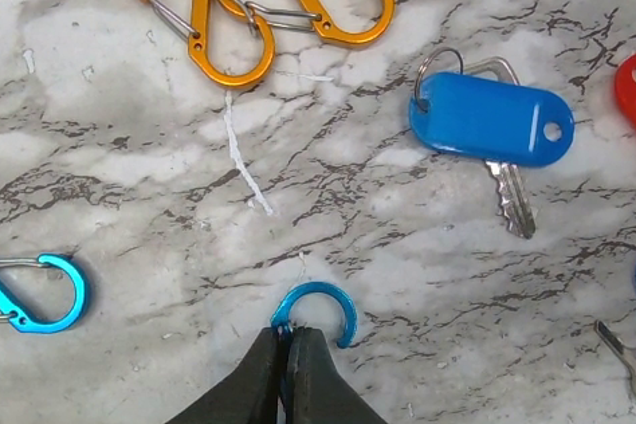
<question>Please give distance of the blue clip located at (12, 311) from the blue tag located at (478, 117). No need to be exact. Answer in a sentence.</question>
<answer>They're about 0.14 m apart.</answer>
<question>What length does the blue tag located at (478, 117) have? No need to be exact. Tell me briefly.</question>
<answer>close to 0.05 m</answer>
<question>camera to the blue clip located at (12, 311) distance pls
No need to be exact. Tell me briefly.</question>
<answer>0.14 m.</answer>
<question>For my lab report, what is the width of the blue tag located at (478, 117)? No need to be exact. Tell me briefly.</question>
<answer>Probably around 0.02 m.</answer>
